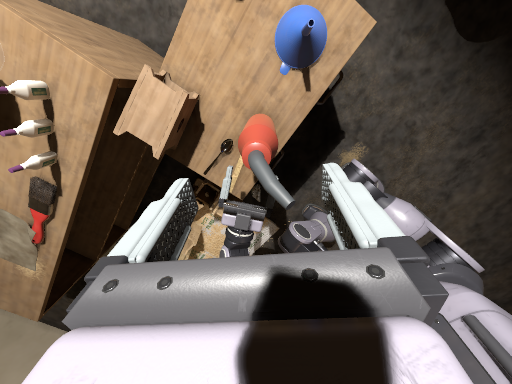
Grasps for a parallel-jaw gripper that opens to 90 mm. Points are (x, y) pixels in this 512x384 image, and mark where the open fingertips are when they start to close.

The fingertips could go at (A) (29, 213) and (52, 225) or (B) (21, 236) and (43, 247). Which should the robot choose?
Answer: A

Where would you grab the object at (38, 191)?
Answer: [[25, 193], [59, 210]]

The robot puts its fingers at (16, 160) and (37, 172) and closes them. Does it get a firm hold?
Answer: Yes

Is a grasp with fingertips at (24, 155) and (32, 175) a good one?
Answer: Yes

